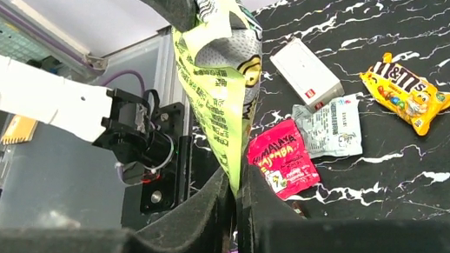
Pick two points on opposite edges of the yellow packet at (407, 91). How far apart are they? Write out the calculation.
True size ≈ 10.2 cm
Endpoints: (375, 65), (436, 115)
Size in the image = sqrt((436 - 375)^2 + (115 - 65)^2) = 79 px
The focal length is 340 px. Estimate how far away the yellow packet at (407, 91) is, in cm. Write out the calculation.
Depth = focal length * true size / size in the image = 340 * 10.2 / 79 = 43.9 cm
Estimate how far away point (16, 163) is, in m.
0.781
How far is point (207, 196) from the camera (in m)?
0.102
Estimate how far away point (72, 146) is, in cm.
71.6
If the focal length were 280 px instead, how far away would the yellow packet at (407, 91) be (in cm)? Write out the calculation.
Depth = focal length * true size / size in the image = 280 * 10.2 / 79 = 36.2 cm
